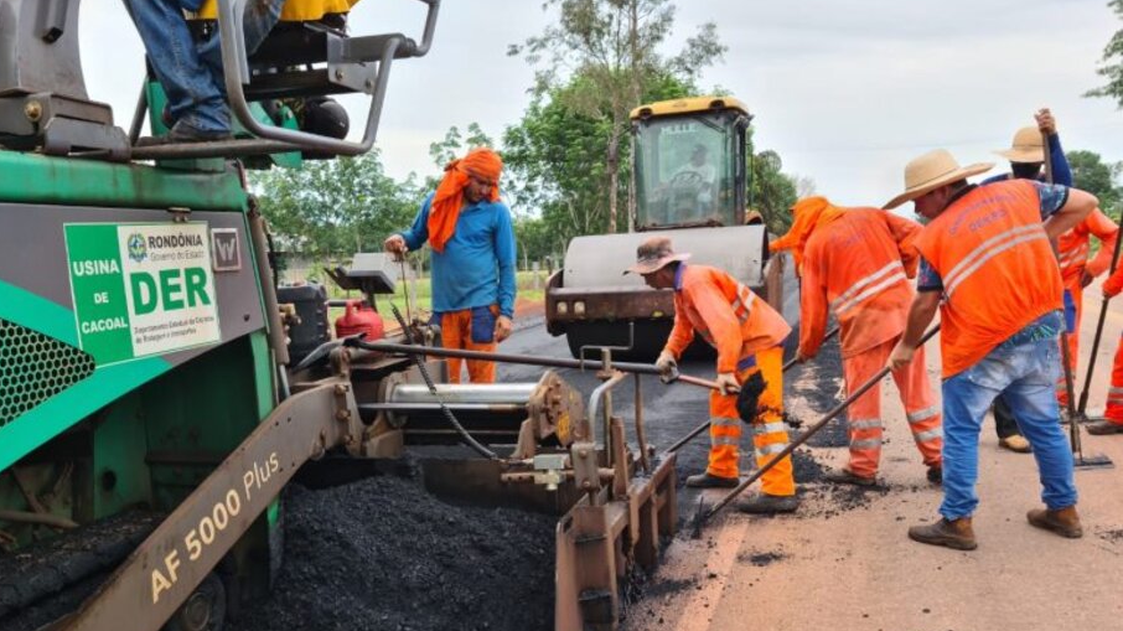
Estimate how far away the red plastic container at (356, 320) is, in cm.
394.9
